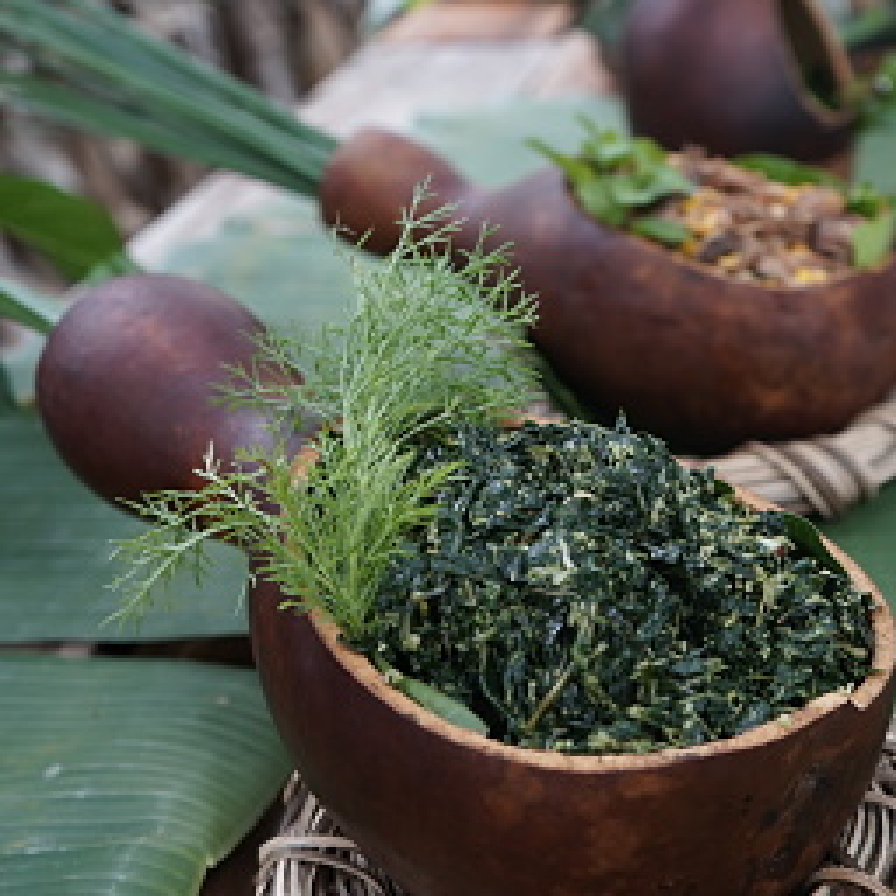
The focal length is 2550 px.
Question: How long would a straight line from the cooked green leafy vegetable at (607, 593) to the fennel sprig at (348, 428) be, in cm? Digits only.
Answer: 9.7

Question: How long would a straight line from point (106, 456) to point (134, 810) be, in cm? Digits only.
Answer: 12.6

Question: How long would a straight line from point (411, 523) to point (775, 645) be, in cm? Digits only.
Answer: 11.8

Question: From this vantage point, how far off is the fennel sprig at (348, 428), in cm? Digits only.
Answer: 78.6

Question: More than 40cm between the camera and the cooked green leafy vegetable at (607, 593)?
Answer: yes

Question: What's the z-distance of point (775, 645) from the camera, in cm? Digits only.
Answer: 77.5

